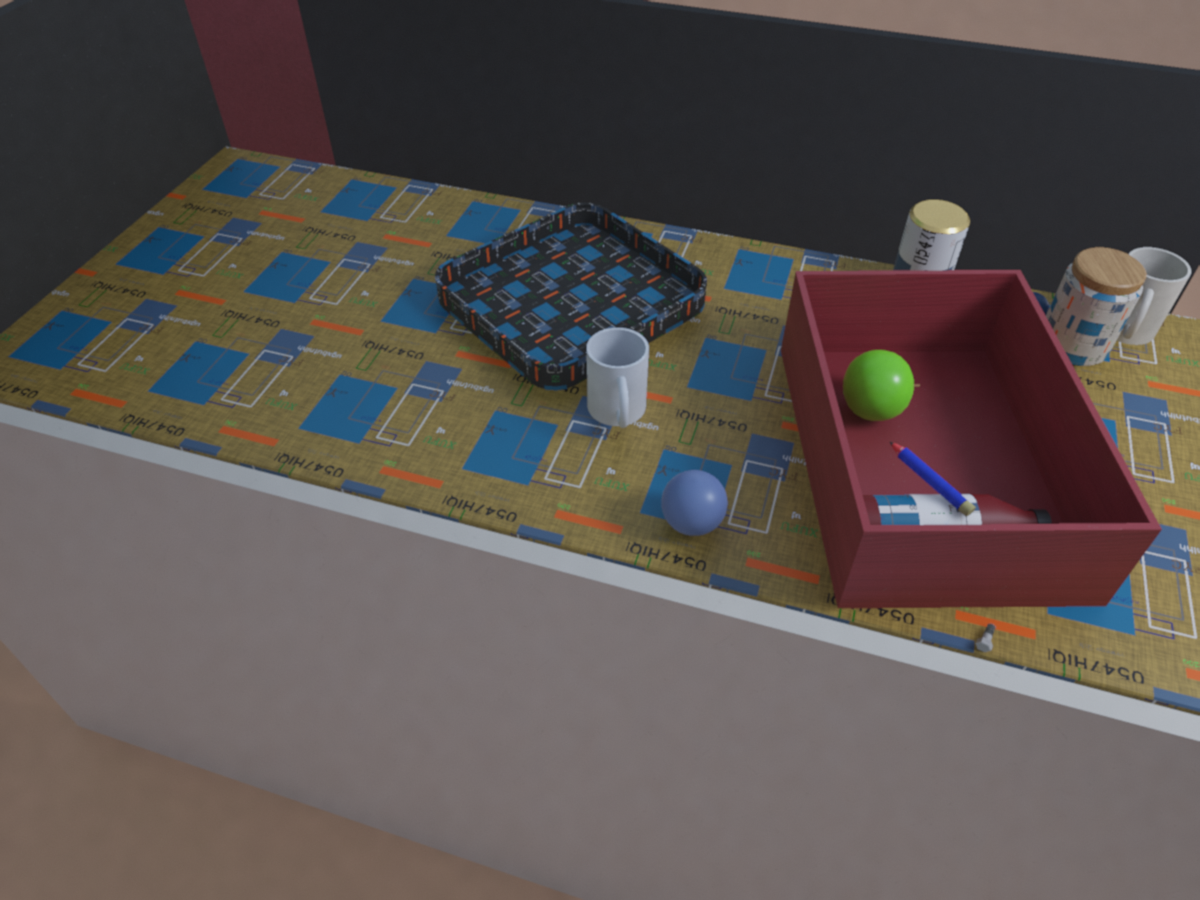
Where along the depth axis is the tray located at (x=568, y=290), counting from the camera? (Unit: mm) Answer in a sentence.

It's about 1218 mm away.

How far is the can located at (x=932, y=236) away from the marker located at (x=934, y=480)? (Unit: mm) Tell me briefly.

Estimated: 394 mm.

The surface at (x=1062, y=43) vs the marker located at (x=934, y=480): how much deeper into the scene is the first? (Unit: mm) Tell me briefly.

About 2391 mm further away.

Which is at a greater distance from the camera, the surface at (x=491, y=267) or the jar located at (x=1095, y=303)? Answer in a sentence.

It's the surface at (x=491, y=267).

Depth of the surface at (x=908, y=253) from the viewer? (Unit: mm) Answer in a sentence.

I'd say 1174 mm.

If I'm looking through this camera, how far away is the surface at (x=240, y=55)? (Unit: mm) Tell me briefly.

2168 mm or so.

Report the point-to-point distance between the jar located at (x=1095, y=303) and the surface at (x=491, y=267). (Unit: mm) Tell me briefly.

Roughly 752 mm in a straight line.

